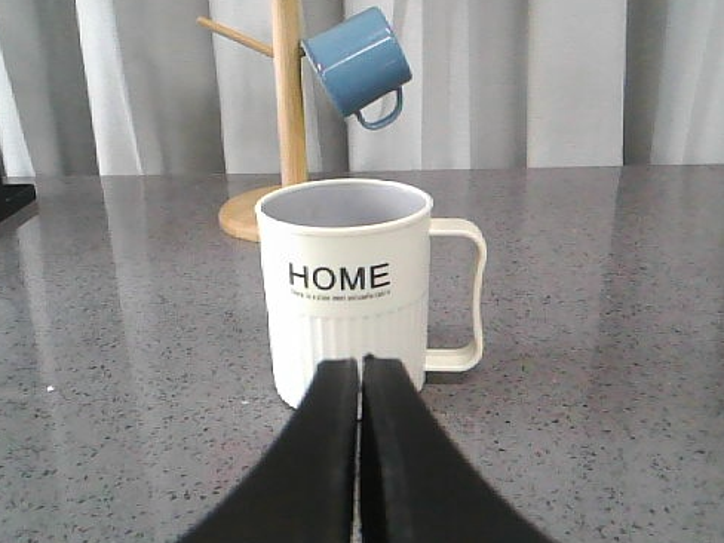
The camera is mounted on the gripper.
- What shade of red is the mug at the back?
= It's blue, not red.
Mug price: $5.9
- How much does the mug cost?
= The mug costs $5.9.
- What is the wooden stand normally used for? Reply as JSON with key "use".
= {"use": "hanging mugs"}
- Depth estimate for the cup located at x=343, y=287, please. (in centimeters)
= 31.6
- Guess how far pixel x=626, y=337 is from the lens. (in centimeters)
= 41.8
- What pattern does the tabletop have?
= The tabletop has a fine speckled pattern.
